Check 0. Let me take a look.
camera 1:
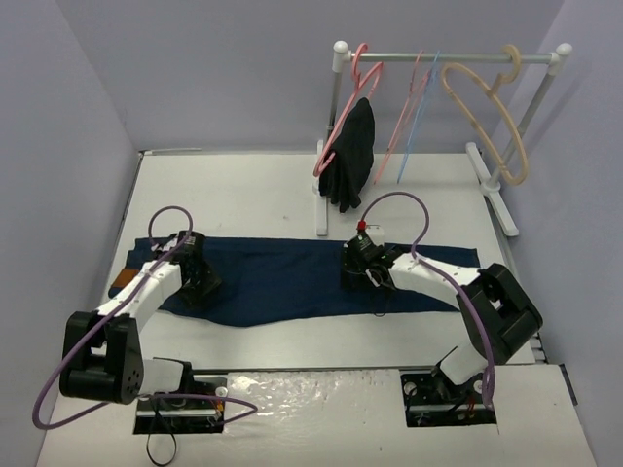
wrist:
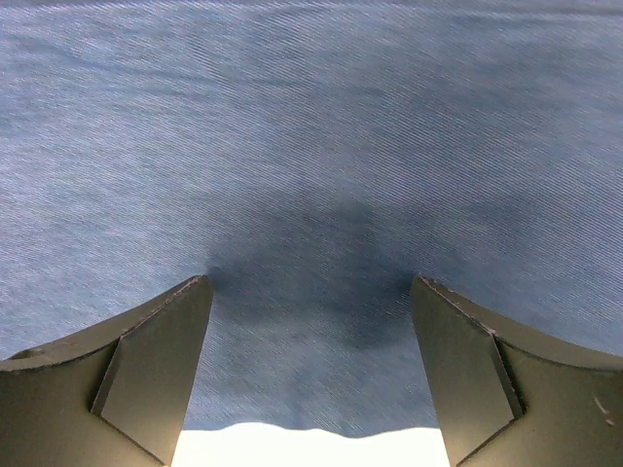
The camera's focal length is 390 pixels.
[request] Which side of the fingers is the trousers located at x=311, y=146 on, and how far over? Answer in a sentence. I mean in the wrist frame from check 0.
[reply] The lateral offset of the trousers located at x=311, y=146 from the gripper fingertips is 0.1 centimeters right.
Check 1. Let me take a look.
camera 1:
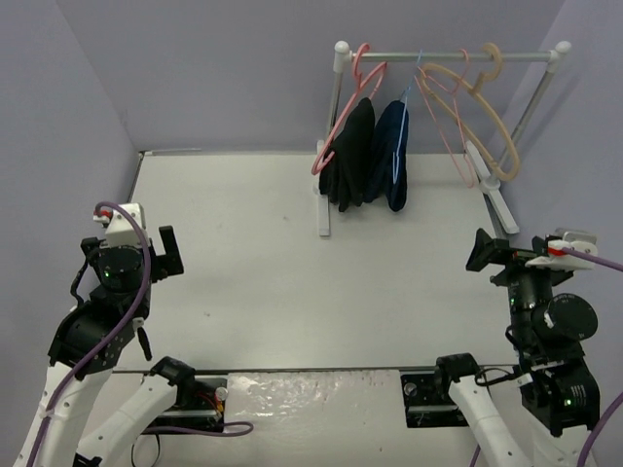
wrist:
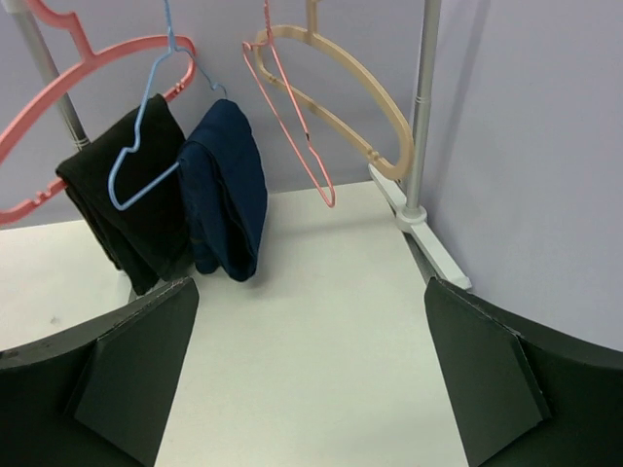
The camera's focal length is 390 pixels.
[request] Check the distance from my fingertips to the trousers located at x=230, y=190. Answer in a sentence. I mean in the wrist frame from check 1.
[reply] Measured from the fingertips, the trousers located at x=230, y=190 are 40.9 centimeters away.
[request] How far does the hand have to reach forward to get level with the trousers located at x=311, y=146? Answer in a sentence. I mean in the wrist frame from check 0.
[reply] The forward distance from the fingertips along the gripper's axis to the trousers located at x=311, y=146 is 2.9 centimeters.
